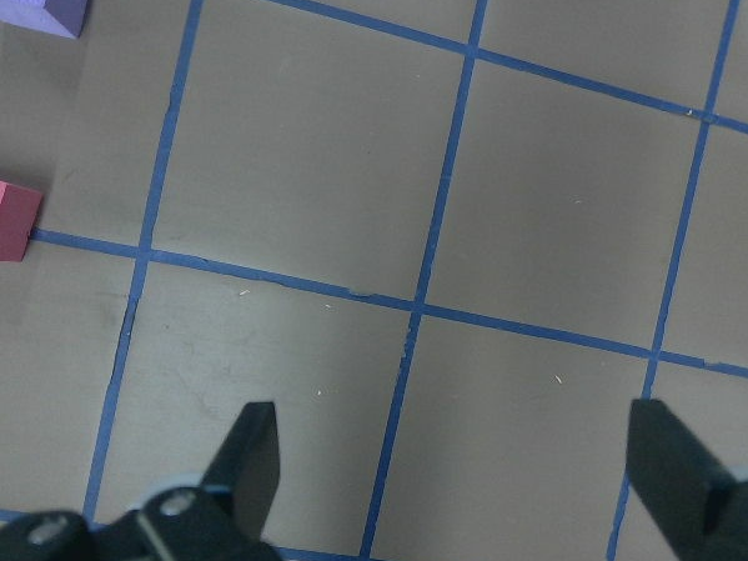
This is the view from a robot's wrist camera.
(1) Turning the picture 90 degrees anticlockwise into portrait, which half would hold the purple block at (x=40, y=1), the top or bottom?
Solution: Bottom.
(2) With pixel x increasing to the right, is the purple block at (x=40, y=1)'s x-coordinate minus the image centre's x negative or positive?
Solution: Negative.
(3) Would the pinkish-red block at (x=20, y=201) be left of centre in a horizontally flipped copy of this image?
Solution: No.
